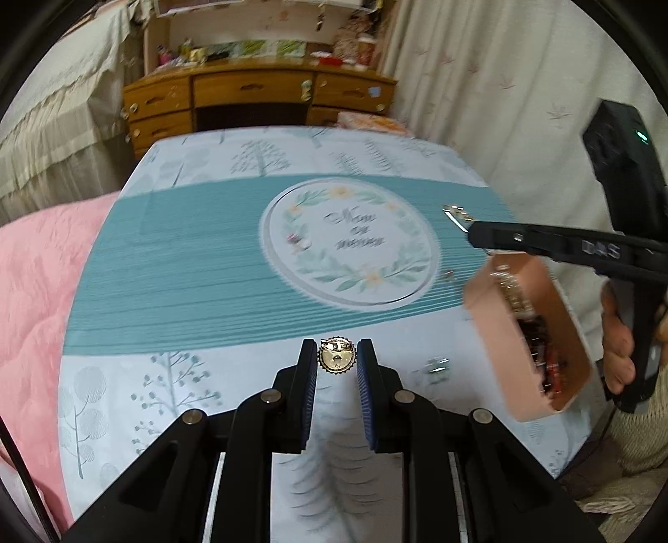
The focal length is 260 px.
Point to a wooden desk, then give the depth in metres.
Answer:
(259, 100), 0.817 metres

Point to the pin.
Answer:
(456, 216)

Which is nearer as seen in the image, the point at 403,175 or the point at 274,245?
the point at 274,245

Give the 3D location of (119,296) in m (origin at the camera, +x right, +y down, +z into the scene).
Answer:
(-0.207, 0.013, 0.185)

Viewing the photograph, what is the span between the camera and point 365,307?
22.5 cm

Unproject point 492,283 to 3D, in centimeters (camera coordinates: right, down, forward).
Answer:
(14.7, 0.0, 20.4)

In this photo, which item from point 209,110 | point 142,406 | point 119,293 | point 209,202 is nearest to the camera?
point 142,406

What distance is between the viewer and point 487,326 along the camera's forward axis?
0.705 ft

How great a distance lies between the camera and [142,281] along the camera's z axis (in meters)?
0.200

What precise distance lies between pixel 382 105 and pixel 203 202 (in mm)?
1003

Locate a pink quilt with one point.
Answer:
[29, 293]

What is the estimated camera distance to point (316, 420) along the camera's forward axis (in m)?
0.164

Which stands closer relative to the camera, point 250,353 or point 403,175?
point 250,353

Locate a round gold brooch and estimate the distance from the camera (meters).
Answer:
(336,360), 0.123 meters

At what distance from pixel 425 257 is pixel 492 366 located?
0.461 feet

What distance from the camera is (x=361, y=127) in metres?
0.746

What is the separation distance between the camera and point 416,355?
20.5cm

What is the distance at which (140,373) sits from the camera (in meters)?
0.154

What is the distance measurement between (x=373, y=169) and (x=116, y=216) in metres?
0.385

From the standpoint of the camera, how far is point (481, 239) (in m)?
0.148

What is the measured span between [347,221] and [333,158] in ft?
0.507

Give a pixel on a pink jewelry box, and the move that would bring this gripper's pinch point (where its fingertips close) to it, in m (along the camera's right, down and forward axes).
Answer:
(530, 334), offset (0.195, 0.015, 0.062)
